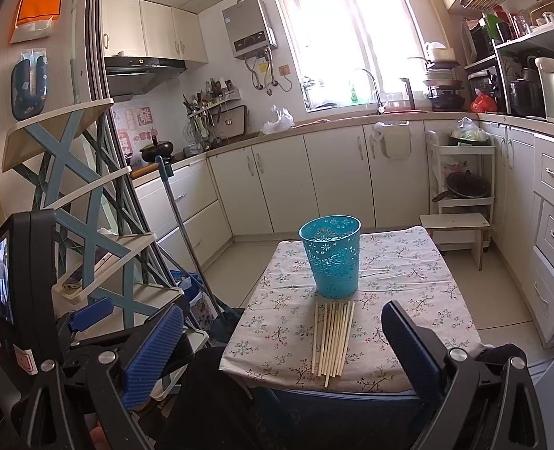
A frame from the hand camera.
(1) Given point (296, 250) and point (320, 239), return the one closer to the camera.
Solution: point (320, 239)
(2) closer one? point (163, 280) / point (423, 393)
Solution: point (423, 393)
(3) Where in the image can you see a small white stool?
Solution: (456, 225)
